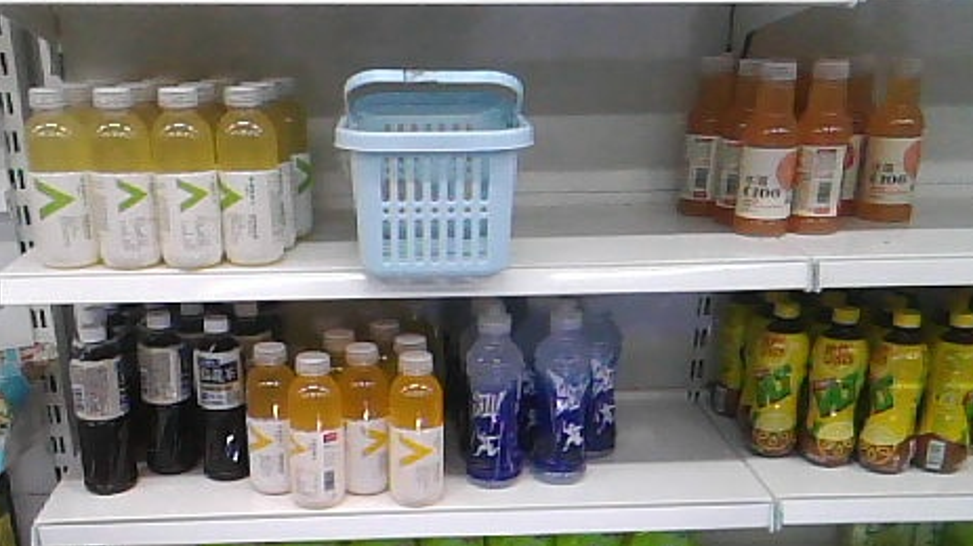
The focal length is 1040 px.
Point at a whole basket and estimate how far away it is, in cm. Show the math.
Location: (433, 217)
Opposite edges: (349, 174), (515, 174)
Apparent span = 515 − 349 = 166 px
True span ≈ 16.5 cm
Distance from the camera = focal length × true span ÷ apparent span = 1040 × 16.5 ÷ 166 = 103.4 cm
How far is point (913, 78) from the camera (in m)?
1.268
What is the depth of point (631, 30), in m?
1.382
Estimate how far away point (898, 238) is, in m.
1.231
